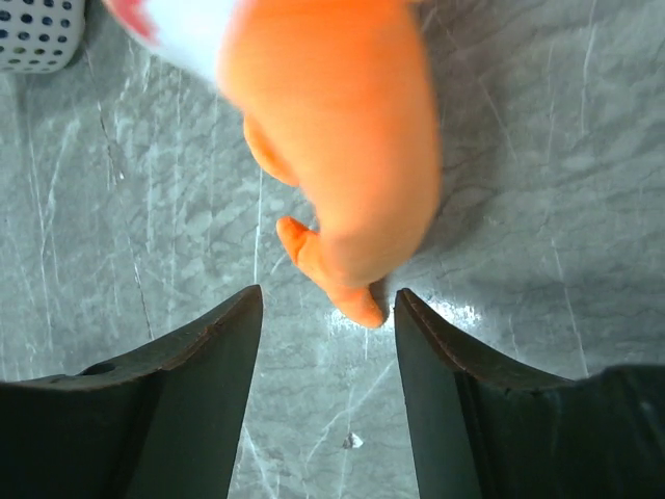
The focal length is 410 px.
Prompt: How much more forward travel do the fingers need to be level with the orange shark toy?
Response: 1.1 inches.

